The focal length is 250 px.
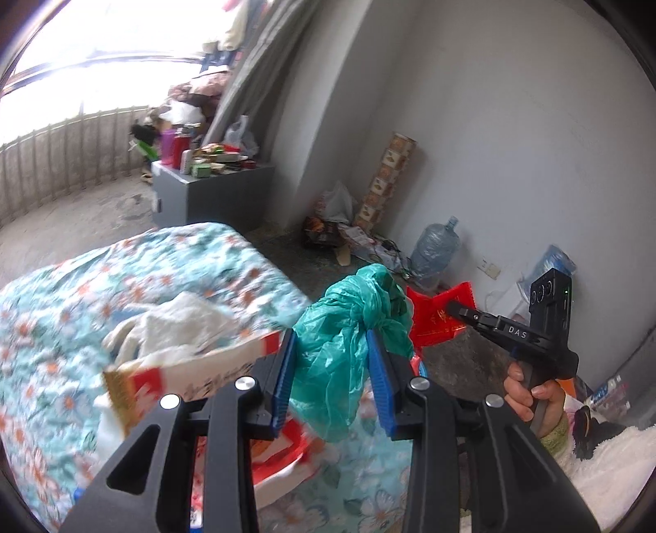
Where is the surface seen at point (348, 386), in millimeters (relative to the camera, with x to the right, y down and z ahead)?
(9, 50, 109)

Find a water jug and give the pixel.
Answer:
(435, 246)

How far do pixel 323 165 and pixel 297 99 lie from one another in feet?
1.447

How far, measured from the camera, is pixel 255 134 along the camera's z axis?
127.7 centimetres

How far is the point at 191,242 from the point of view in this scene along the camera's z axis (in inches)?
16.69

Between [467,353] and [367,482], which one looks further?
[467,353]

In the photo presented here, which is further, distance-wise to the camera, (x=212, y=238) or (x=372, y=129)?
(x=372, y=129)

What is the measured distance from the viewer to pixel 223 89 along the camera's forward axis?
1122mm

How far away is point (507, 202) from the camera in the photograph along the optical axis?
128.4cm

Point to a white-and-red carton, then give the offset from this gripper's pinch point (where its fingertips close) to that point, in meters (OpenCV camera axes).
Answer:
(197, 373), offset (-0.107, 0.045, 0.046)

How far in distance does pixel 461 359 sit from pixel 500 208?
0.990m

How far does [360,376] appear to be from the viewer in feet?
0.359

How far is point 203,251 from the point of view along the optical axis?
422 mm

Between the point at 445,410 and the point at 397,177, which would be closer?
the point at 445,410

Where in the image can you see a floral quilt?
(135, 267)

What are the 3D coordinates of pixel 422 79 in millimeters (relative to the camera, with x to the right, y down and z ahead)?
(631, -1320, 1222)

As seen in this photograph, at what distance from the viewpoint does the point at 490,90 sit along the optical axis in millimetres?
1028

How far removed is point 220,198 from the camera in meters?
1.043

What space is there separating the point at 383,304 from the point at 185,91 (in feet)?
5.630

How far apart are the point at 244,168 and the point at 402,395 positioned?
1239 mm

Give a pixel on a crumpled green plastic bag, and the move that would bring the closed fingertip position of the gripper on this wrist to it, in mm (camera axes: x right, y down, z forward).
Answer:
(349, 328), offset (10, -10, -11)
